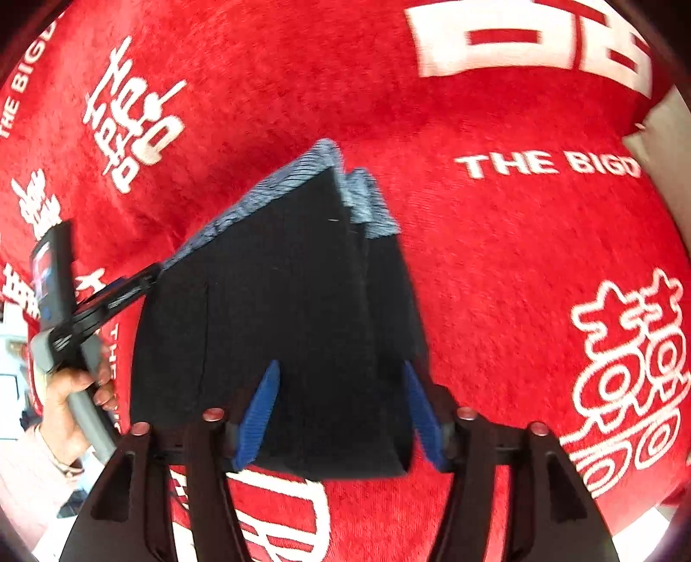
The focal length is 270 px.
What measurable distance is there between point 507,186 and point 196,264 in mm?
263

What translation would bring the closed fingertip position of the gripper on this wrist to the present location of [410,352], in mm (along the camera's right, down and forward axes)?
(39, -4, 16)

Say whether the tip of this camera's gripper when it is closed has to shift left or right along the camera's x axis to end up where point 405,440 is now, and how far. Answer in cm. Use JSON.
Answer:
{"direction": "right", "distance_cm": 3.4}

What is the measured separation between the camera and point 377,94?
181 millimetres

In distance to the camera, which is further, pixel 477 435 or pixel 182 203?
pixel 182 203

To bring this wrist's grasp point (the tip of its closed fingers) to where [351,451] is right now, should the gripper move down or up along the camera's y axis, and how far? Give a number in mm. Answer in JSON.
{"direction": "down", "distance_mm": 45}

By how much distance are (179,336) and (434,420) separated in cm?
20.5

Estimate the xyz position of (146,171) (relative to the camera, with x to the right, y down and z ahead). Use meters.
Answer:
(-0.222, -0.141, 0.221)

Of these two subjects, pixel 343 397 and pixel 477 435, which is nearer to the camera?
pixel 477 435

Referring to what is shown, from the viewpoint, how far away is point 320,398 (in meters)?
0.14

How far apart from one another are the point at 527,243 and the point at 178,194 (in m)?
0.36

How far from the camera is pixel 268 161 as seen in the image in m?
0.24

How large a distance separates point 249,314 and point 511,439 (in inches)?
6.29

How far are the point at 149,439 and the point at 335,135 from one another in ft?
0.86

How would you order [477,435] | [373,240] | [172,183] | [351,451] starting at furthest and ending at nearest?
[172,183], [373,240], [351,451], [477,435]

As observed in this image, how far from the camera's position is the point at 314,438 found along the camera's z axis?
0.13m

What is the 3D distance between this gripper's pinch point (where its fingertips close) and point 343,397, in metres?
0.02

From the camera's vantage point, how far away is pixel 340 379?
13.5 centimetres

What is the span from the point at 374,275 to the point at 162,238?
330mm

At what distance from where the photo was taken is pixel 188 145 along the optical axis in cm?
20.9

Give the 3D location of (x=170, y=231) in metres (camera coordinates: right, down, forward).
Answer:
(-0.239, -0.089, 0.315)

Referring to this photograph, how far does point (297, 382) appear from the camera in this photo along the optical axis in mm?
143

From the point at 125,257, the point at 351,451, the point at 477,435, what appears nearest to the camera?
the point at 477,435

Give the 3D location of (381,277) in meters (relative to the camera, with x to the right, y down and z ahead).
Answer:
(0.026, -0.011, 0.163)

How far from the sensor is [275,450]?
0.446 ft

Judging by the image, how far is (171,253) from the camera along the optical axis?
30.9 centimetres

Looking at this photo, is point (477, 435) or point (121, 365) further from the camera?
point (121, 365)
